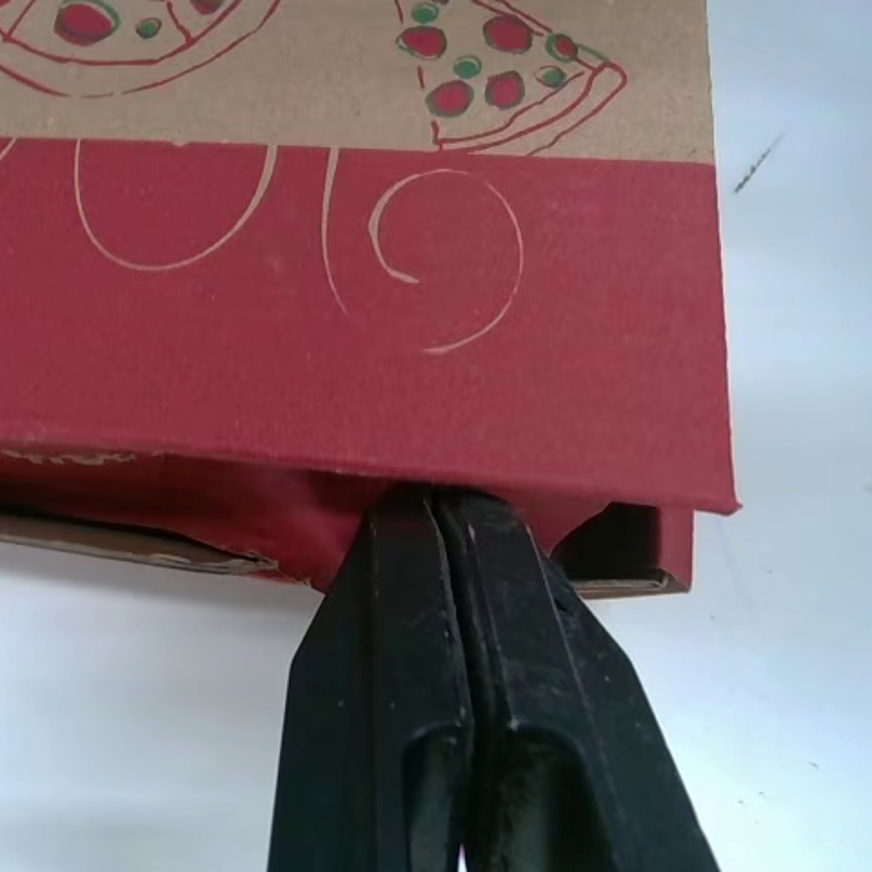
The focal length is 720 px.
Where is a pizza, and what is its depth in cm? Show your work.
Pixel: (507, 82)
Edges: (418, 77), (625, 77)
Apparent size = 625 - 418 = 207 px
Physical size ≈ 3.1 cm
Depth = focal length * physical size / apparent size = 720 * 3.1 / 207 = 10.8 cm
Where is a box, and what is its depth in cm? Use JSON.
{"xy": [209, 271], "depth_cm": 9.6}
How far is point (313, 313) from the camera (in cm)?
9.2
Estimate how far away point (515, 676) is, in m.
0.060
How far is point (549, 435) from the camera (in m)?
0.084
